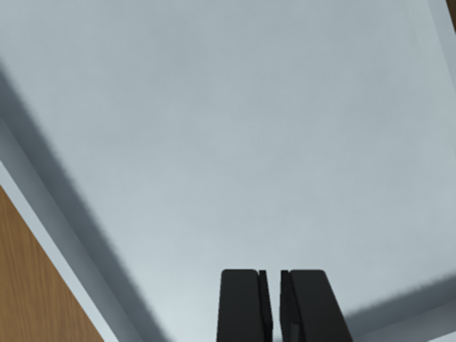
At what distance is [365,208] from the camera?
0.207 meters

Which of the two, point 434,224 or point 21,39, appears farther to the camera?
point 434,224

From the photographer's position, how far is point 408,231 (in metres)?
0.211

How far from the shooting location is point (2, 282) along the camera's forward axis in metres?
0.227

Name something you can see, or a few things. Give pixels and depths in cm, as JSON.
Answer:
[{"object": "tray", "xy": [236, 156], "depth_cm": 20.1}]

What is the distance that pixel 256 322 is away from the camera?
0.086 meters

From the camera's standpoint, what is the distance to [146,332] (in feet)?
0.761

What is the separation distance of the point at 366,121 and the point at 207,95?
0.261ft

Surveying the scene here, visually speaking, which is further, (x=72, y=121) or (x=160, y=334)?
(x=160, y=334)

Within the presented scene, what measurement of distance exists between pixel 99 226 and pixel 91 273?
2.5 centimetres

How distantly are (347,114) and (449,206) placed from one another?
74 millimetres

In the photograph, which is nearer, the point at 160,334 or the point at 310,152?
the point at 310,152

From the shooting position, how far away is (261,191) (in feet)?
0.675

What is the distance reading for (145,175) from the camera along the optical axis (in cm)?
20.4

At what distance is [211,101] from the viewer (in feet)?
0.633

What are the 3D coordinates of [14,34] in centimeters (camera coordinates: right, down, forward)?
(-10.1, -6.4, 18.5)

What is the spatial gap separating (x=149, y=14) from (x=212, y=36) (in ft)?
0.100

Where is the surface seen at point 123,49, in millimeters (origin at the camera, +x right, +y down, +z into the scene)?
(-49, -57, 187)
